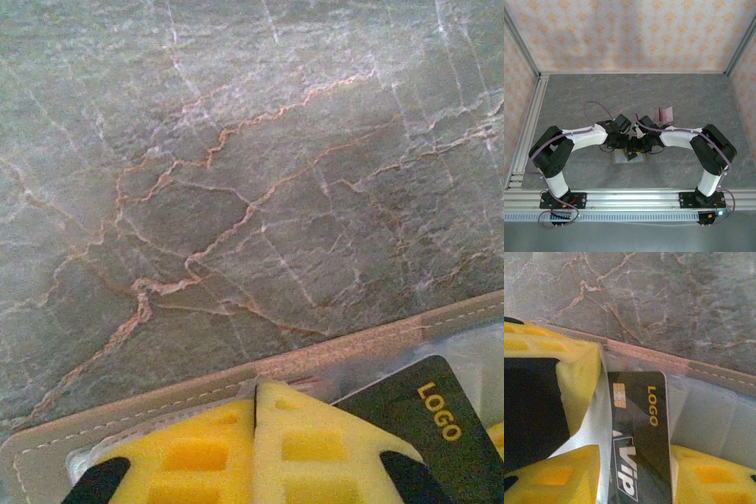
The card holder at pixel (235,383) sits 7 millimeters from the gripper's fingertips.
